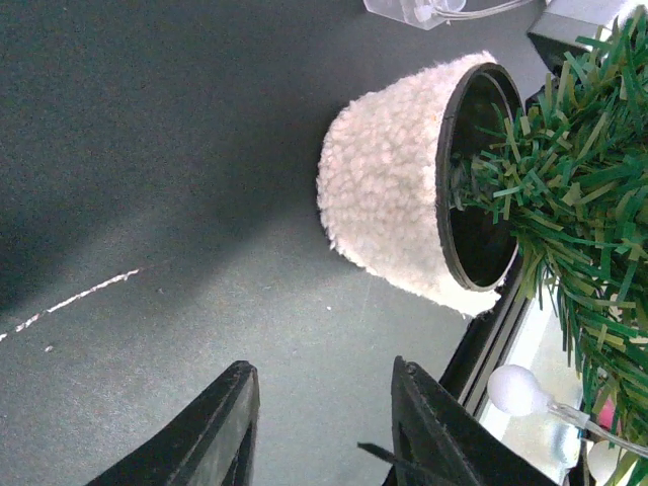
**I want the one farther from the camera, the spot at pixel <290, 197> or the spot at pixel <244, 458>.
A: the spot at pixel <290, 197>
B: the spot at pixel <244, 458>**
A: the spot at pixel <290, 197>

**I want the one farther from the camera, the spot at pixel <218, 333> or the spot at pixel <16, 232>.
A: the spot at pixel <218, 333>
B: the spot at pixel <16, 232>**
A: the spot at pixel <218, 333>

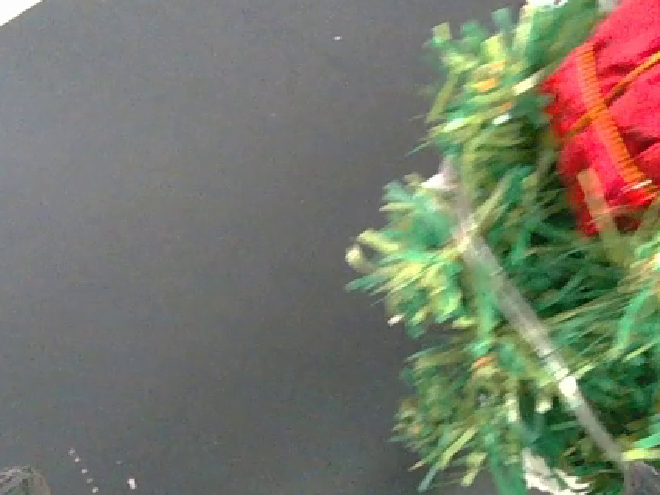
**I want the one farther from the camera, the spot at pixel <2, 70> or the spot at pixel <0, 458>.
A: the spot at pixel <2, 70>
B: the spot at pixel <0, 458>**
A: the spot at pixel <2, 70>

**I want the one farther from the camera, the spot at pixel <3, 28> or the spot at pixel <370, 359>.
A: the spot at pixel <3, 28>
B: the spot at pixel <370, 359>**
A: the spot at pixel <3, 28>

